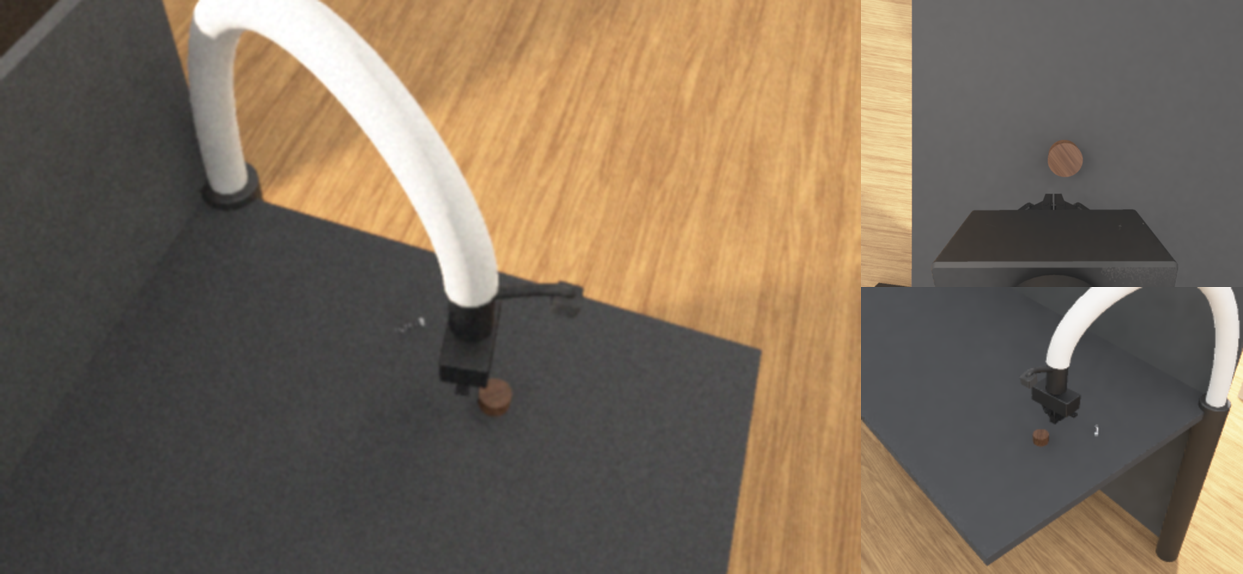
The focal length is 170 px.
Operator: What's the length of the vector from the cylinder at (x=1064, y=158) to pixel (x=1042, y=24) in m? Digits only.
Robot: 0.158
Operator: Verify: pixel (x=900, y=102) has smaller depth from the camera than pixel (x=991, y=34).
Robot: nope
Operator: Estimate depth: the cylinder at (x=1064, y=158). (Unit: m) Digits only.
Robot: 0.199
Operator: Compute the depth of pixel (x=925, y=251) in camera coordinates. (Unit: m) Digits only.
Robot: 0.252
